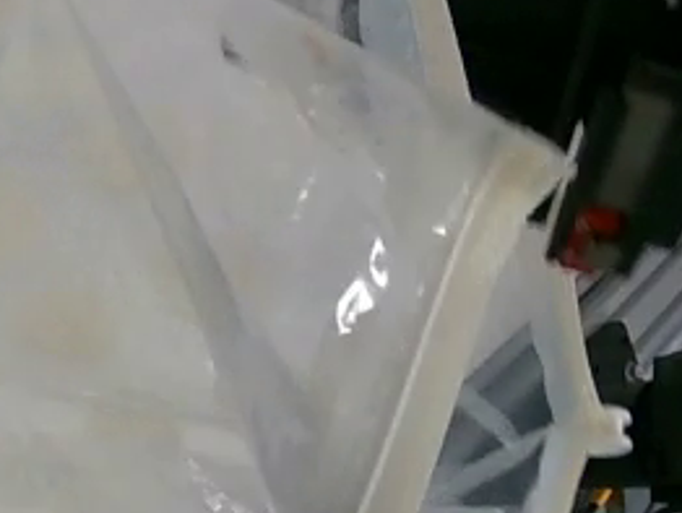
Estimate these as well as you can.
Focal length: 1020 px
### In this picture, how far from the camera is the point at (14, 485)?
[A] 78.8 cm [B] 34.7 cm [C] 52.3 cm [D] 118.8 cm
[B] 34.7 cm

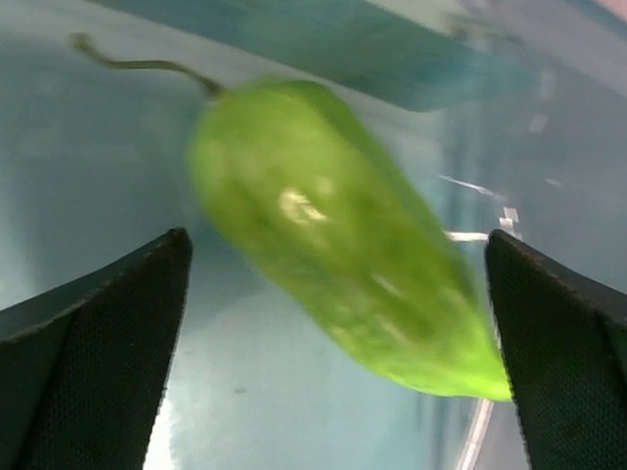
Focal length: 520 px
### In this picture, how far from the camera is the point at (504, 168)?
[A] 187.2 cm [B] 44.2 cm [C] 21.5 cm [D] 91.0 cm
[C] 21.5 cm

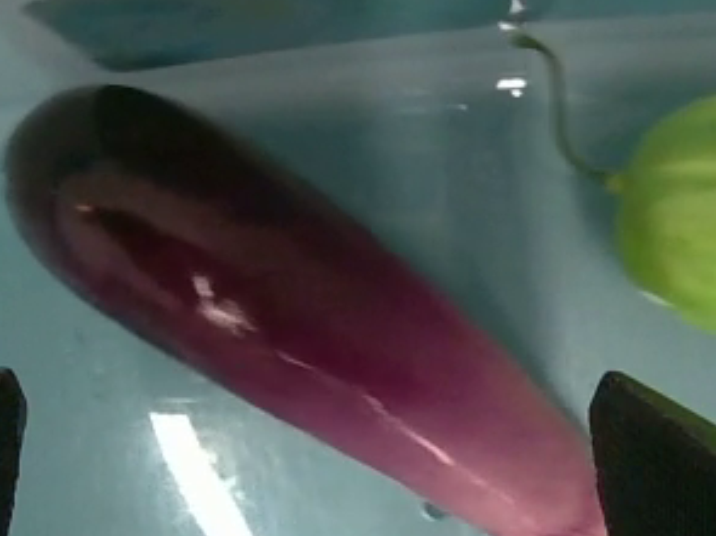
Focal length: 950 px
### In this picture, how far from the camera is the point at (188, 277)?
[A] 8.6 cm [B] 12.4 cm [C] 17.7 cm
[C] 17.7 cm

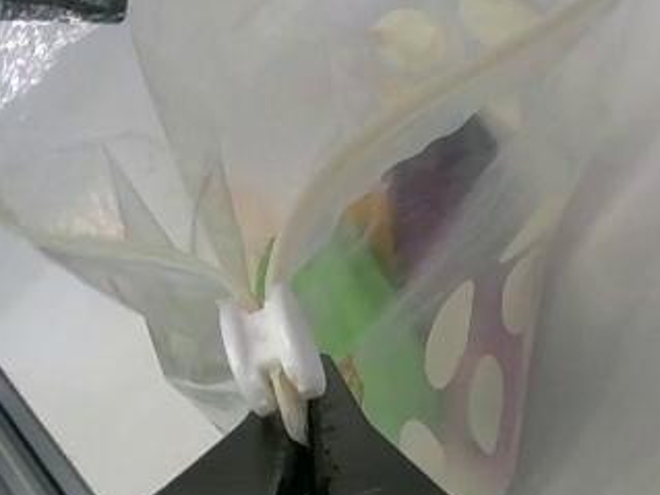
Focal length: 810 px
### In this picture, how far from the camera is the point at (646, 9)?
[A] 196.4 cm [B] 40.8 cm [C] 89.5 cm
[B] 40.8 cm

